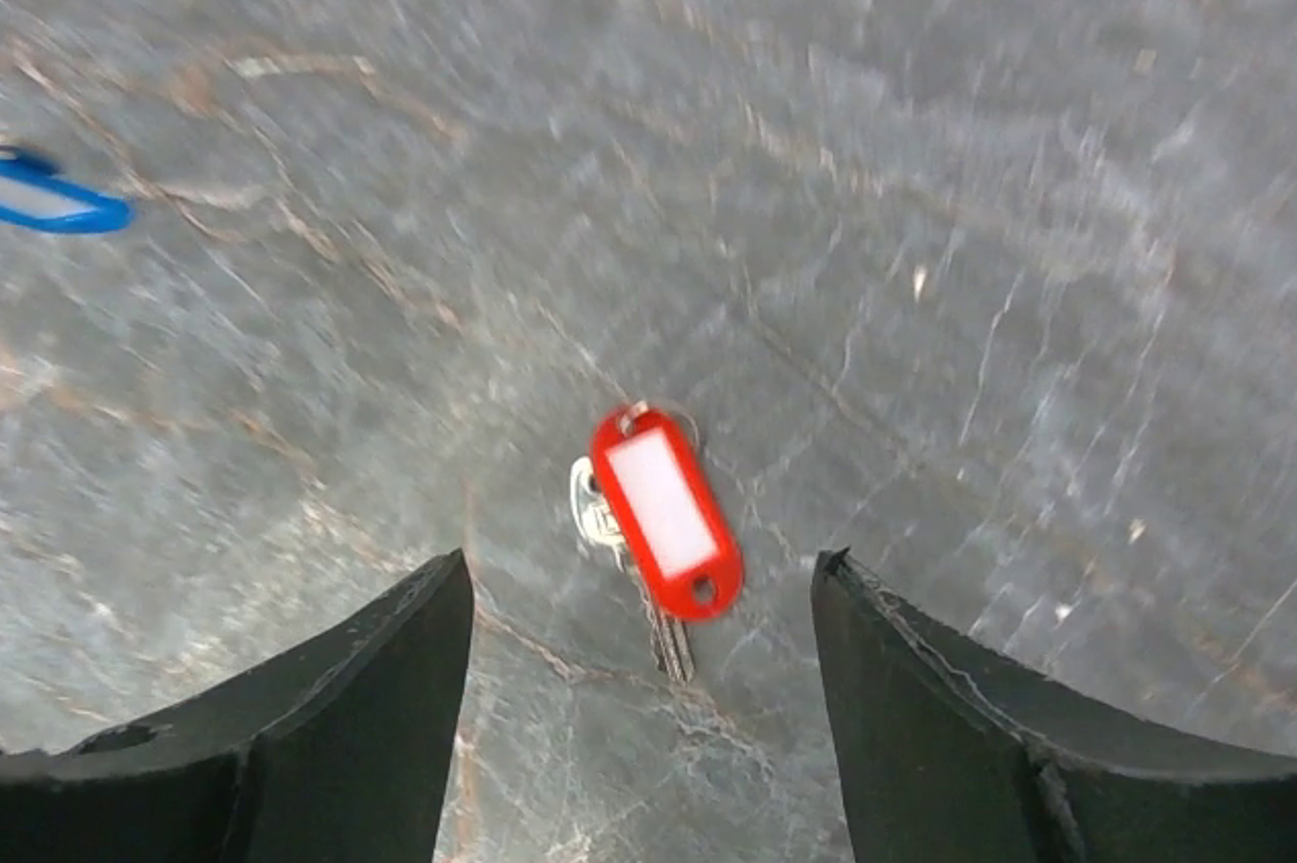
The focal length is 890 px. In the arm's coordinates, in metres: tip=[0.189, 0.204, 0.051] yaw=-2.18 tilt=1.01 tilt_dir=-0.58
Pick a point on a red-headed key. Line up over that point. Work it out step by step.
Red-headed key: at (645, 461)
Spot straight below the gripper: (651, 575)
Offset right in the image ≈ -0.001 m
Offset up in the image ≈ 0.025 m
Image right, in the arm's axes = (cos(yaw), sin(yaw)) = (cos(-2.18), sin(-2.18)) = (-0.572, -0.820)
Image up, in the arm's axes = (-sin(yaw), cos(yaw)) = (0.820, -0.572)
Move = offset right × image right + offset up × image up = -0.001 × (-0.572, -0.820) + 0.025 × (0.820, -0.572) = (0.021, -0.013) m
New position = tip + move = (0.189, 0.204) + (0.021, -0.013) = (0.210, 0.191) m
Length of the move = √(0.021² + (-0.013)²) = 0.025 m
Lined up before moving (within 0.02 m)? 0.025 ≥ 0.02, so no
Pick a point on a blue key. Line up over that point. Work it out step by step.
Blue key: at (13, 189)
Spot straight below the gripper: (651, 575)
Offset right in the image ≈ -0.156 m
Offset up in the image ≈ 0.094 m
Image right, in the arm's axes = (cos(yaw), sin(yaw)) = (cos(-2.18), sin(-2.18)) = (-0.572, -0.820)
Image up, in the arm's axes = (-sin(yaw), cos(yaw)) = (0.820, -0.572)
Move = offset right × image right + offset up × image up = -0.156 × (-0.572, -0.820) + 0.094 × (0.820, -0.572) = (0.166, 0.074) m
New position = tip + move = (0.189, 0.204) + (0.166, 0.074) = (0.355, 0.278) m
Length of the move = √(0.166² + 0.074²) = 0.182 m
Lined up before moving (within 0.02 m)? 0.182 ≥ 0.02, so no
